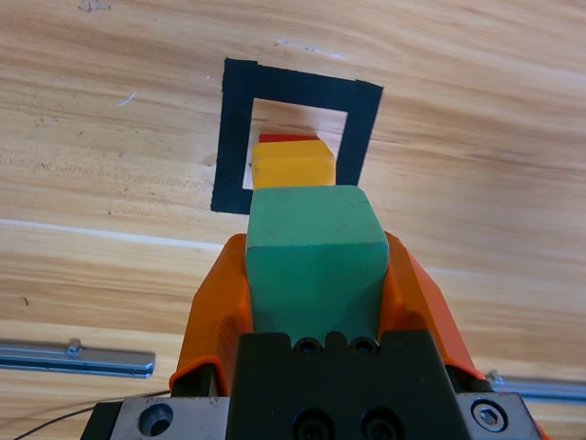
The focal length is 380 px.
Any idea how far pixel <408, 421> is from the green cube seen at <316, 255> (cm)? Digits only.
5.2
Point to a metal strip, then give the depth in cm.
<65, 355>, 30.1 centimeters
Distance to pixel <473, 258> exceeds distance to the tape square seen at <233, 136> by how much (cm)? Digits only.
5.9
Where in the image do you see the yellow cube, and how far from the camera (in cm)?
<293, 165>, 18.0 centimeters
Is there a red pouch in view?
No
